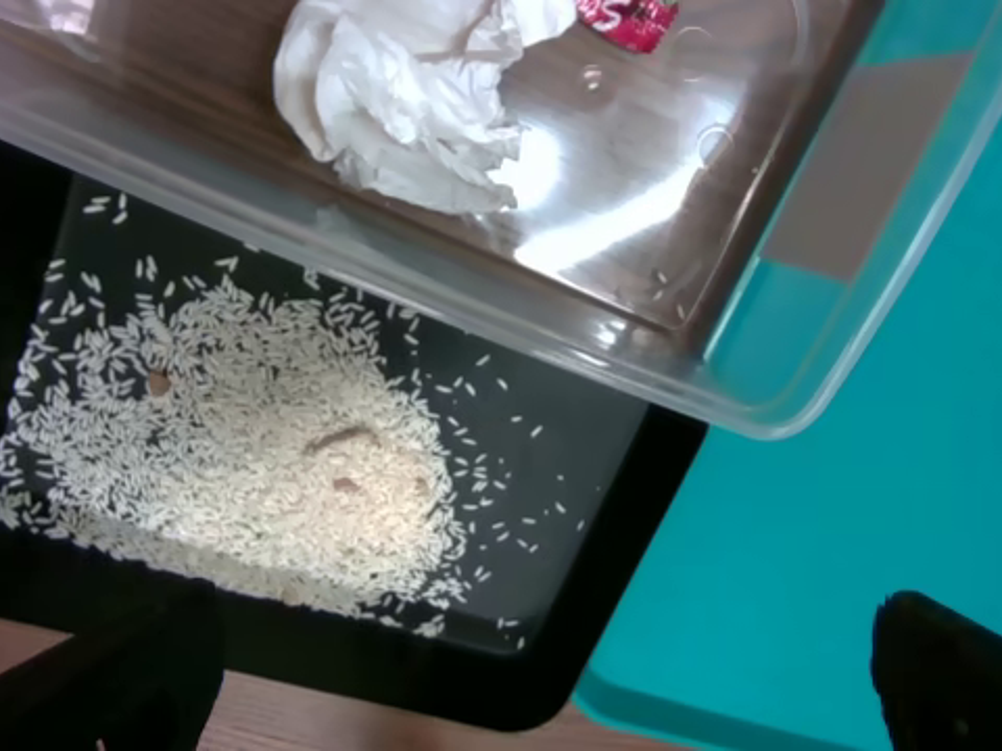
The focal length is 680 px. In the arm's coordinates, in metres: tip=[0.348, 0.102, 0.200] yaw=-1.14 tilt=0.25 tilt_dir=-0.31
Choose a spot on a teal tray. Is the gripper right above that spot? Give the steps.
Teal tray: pixel (994, 472)
Spot straight below the gripper: (470, 329)
Error right in the image ~ 0.278 m
Error up in the image ~ -0.084 m
Image right, in the arm's axes = (cos(yaw), sin(yaw)) = (cos(-1.14), sin(-1.14)) = (0.418, -0.909)
Image up, in the arm's axes = (-sin(yaw), cos(yaw)) = (0.909, 0.418)
Move = error right * image right + error up * image up = 0.278 * (0.418, -0.909) + (-0.084) * (0.909, 0.418) = (0.040, -0.288) m
Target = tip + move = (0.348, 0.102) + (0.040, -0.288) = (0.388, -0.186) m
Length of the move = sqrt(0.040**2 + (-0.288)**2) = 0.291 m
Lined up (within 0.02 m)? 0.291 >= 0.02, so no
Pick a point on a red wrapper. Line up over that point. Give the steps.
Red wrapper: pixel (637, 32)
Spot straight below the gripper: (470, 329)
Error right in the image ~ 0.065 m
Error up in the image ~ 0.117 m
Image right, in the arm's axes = (cos(yaw), sin(yaw)) = (cos(-1.14), sin(-1.14)) = (0.418, -0.909)
Image up, in the arm's axes = (-sin(yaw), cos(yaw)) = (0.909, 0.418)
Move = error right * image right + error up * image up = 0.065 * (0.418, -0.909) + 0.117 * (0.909, 0.418) = (0.134, -0.010) m
Target = tip + move = (0.348, 0.102) + (0.134, -0.010) = (0.482, 0.092) m
Length of the move = sqrt(0.134**2 + (-0.010)**2) = 0.134 m
Lined up before moving (within 0.02 m)? 0.134 >= 0.02, so no
